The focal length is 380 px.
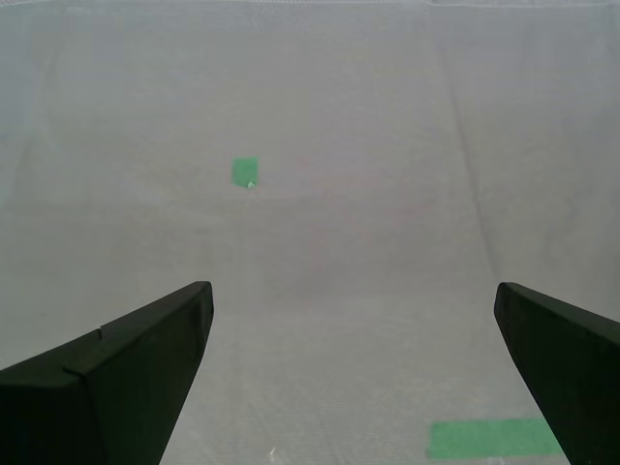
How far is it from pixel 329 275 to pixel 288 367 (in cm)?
6.5

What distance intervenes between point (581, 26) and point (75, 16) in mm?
487

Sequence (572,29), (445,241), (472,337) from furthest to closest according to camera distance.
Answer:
(572,29), (445,241), (472,337)

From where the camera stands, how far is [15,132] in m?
0.300

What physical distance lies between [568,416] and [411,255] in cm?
18.8

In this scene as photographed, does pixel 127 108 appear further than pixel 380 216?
Yes

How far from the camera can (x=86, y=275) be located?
0.829ft

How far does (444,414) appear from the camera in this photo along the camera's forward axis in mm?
225

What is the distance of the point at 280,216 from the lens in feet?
0.903

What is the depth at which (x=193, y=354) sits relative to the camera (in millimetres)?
93

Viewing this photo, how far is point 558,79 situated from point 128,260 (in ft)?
1.268

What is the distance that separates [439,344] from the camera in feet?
0.790

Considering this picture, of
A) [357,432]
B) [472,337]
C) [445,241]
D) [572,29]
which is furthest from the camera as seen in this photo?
[572,29]

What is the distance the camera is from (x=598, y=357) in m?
0.072

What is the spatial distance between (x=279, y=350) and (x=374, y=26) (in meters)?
0.307

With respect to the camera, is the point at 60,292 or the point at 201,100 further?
the point at 201,100

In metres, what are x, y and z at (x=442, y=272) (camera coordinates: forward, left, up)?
(0.261, -0.085, -0.025)

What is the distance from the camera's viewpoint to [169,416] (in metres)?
0.083

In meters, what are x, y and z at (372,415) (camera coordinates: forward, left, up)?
(0.223, -0.032, -0.105)

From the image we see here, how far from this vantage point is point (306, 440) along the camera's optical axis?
0.217m

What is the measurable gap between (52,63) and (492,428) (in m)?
0.444

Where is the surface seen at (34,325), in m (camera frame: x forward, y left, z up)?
(0.238, 0.180, -0.056)
